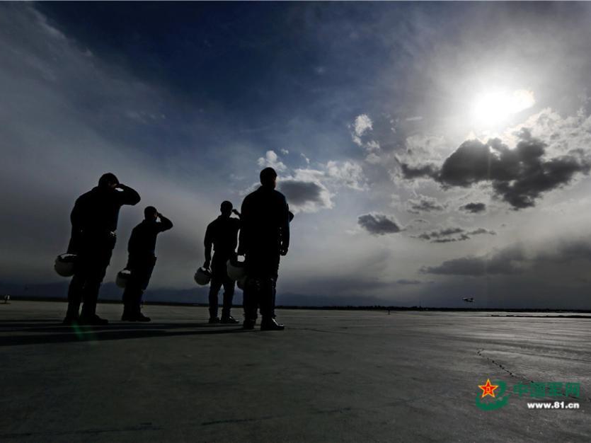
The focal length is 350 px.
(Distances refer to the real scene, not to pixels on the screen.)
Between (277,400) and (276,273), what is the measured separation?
3.12 metres

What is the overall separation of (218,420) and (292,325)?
4.32 m

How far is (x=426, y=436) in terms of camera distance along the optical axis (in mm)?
963

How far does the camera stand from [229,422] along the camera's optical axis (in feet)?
3.24

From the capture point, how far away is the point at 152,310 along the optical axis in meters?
10.9

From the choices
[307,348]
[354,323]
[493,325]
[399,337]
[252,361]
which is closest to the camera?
[252,361]

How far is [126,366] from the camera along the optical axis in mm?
1621

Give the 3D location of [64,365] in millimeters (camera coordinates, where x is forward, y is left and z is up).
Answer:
(1563, 1059, -662)

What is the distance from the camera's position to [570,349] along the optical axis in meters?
2.88

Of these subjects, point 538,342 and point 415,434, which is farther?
point 538,342

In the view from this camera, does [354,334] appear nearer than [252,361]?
No

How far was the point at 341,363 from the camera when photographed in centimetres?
193

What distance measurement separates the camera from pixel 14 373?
1.37 metres

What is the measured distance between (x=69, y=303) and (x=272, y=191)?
9.12ft

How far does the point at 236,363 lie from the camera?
180 cm

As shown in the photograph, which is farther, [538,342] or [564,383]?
[538,342]

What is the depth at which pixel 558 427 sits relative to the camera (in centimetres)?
106

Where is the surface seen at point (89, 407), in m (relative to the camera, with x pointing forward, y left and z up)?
(1.06, 0.64, -0.58)

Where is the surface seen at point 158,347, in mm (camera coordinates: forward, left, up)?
(2216, 881, -818)

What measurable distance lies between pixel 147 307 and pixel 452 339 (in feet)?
43.6

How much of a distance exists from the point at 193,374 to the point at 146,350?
0.73 meters

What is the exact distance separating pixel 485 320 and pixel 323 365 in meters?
9.57

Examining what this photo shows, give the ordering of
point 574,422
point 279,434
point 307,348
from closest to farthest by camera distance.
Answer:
point 279,434
point 574,422
point 307,348
